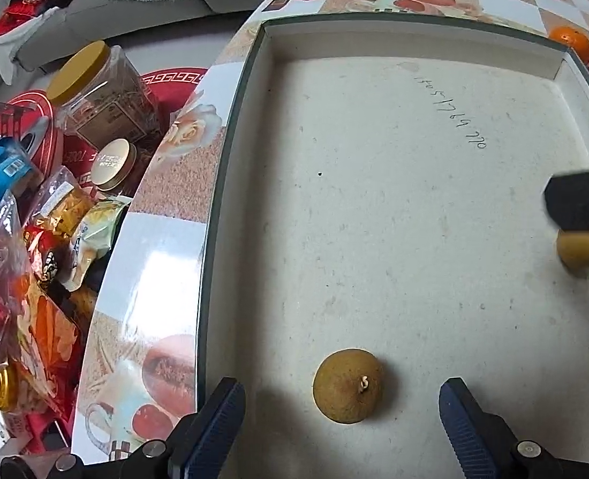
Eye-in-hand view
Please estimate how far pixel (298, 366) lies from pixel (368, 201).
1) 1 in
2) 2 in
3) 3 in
3) 3 in
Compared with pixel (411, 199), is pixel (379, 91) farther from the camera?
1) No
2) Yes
2) Yes
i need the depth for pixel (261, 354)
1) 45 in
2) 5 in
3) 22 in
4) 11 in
2) 5 in
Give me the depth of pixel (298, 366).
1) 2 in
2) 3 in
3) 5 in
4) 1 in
3) 5 in
